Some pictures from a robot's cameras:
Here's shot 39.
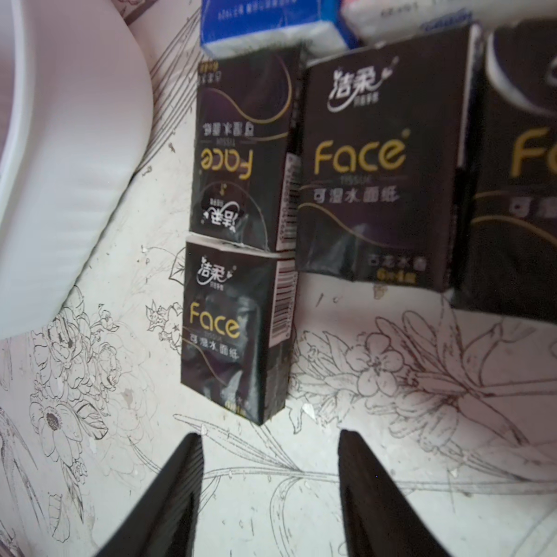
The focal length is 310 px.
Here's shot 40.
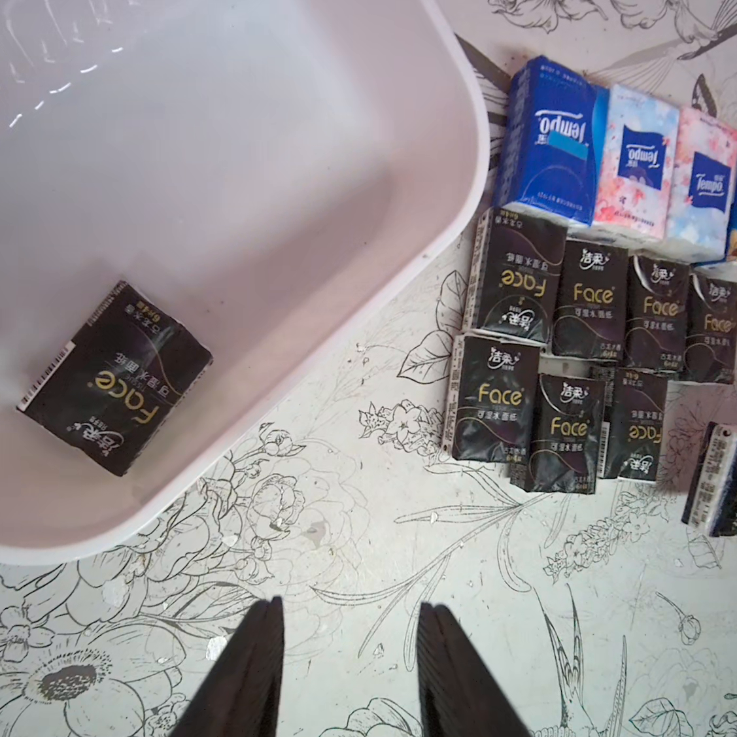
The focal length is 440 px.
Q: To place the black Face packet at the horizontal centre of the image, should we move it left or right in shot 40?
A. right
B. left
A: B
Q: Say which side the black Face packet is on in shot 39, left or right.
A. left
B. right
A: B
